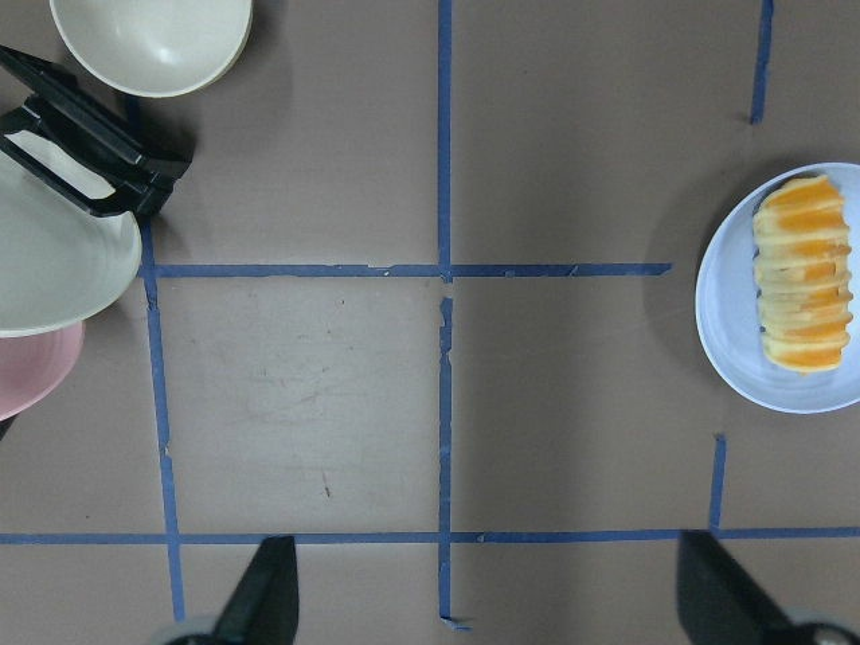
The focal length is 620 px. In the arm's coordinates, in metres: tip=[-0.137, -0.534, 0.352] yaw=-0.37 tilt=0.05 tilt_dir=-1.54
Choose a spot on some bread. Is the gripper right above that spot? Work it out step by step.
Bread: pixel (798, 225)
Going straight down, the gripper lands at: (442, 324)
Gap right in the picture ≈ 0.265 m
Gap up in the picture ≈ 0.076 m
Picture right, in the arm's axes = (cos(yaw), sin(yaw)) = (cos(-0.37), sin(-0.37)) = (0.932, -0.362)
Picture up, in the arm's axes = (-sin(yaw), cos(yaw)) = (0.362, 0.932)
Move = gap right × picture right + gap up × picture up = 0.265 × (0.932, -0.362) + 0.076 × (0.362, 0.932) = (0.274, -0.025) m
Goal = tip + move = (-0.137, -0.534) + (0.274, -0.025) = (0.137, -0.559) m
Length of the move = √(0.274² + (-0.025)²) = 0.275 m
Lined up (within 0.02 m)? 0.275 ≥ 0.02, so no
